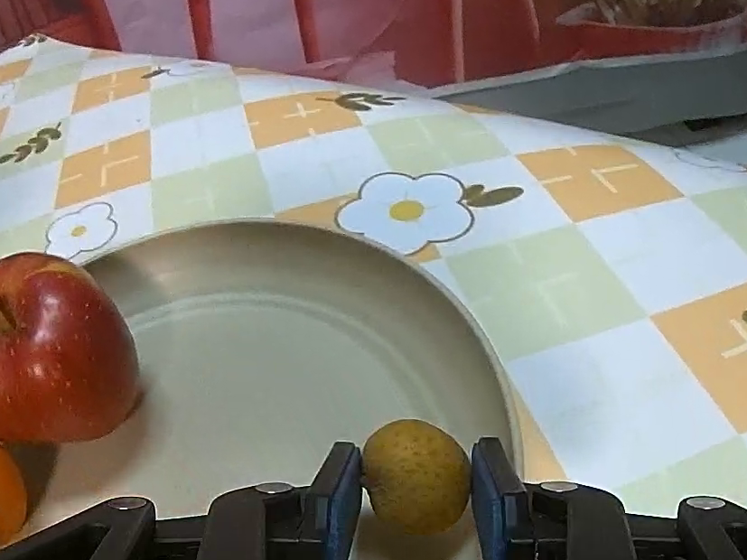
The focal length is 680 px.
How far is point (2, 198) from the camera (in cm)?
32.8
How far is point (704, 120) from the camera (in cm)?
111.8
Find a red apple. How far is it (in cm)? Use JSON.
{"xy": [38, 348], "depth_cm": 17.0}
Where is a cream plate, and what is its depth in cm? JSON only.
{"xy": [286, 303], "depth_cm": 23.3}
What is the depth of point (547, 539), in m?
0.099
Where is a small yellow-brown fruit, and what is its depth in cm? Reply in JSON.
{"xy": [417, 476], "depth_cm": 13.9}
